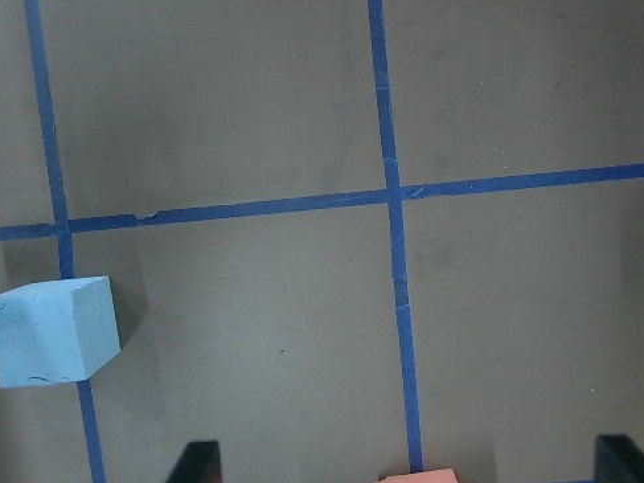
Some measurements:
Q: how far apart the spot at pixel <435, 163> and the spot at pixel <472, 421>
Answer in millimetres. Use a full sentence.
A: The distance separating the spot at pixel <435, 163> and the spot at pixel <472, 421> is roughly 196 millimetres.
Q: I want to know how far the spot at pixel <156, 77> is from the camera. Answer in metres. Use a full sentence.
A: Looking through the camera, the spot at pixel <156, 77> is about 0.442 metres away.
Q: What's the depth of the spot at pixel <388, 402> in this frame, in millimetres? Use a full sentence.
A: The spot at pixel <388, 402> appears at a camera distance of 464 millimetres.
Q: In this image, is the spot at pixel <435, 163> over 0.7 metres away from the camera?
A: no
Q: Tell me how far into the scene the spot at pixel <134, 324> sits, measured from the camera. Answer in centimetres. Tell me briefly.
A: The spot at pixel <134, 324> sits 46.7 centimetres from the camera.
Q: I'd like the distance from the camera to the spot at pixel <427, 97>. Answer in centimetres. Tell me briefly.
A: The spot at pixel <427, 97> sits 43.2 centimetres from the camera.
